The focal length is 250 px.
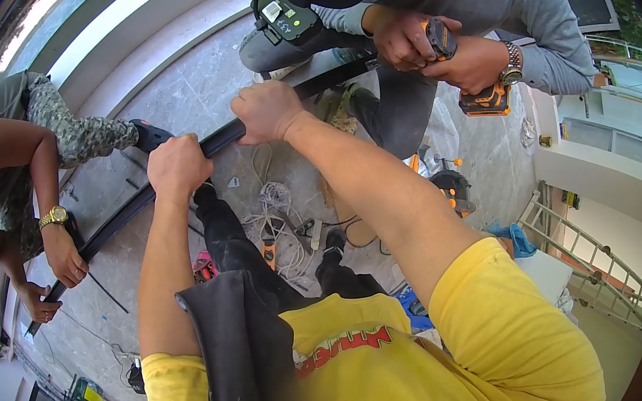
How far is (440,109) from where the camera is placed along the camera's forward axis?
1203mm

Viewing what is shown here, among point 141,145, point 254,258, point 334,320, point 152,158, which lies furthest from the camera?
point 141,145

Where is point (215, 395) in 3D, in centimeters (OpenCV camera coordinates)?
(-8.2, 14.7, 13.3)

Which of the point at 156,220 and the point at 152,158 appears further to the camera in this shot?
the point at 152,158

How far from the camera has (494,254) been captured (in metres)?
0.172

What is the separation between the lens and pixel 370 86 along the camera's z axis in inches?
41.34

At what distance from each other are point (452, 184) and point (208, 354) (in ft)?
3.281

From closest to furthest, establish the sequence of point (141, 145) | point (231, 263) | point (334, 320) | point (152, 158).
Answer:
point (152, 158) < point (334, 320) < point (231, 263) < point (141, 145)

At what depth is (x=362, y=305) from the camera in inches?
20.58

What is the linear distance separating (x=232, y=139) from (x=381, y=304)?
479 mm

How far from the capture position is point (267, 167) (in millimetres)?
1022

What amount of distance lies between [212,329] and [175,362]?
0.066 metres

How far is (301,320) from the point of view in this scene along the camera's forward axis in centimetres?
44.1

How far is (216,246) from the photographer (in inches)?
27.64

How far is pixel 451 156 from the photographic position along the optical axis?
52.56 inches

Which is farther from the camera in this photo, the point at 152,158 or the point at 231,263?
the point at 231,263

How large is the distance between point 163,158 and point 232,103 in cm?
13.7

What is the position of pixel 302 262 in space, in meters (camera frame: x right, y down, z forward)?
(-0.089, 0.303, 1.181)

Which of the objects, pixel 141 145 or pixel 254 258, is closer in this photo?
pixel 254 258

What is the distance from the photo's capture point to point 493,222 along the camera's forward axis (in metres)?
1.697

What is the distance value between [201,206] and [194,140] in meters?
0.615

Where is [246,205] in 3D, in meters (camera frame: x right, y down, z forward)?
(-0.317, 0.021, 1.030)

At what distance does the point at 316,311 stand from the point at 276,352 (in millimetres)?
281
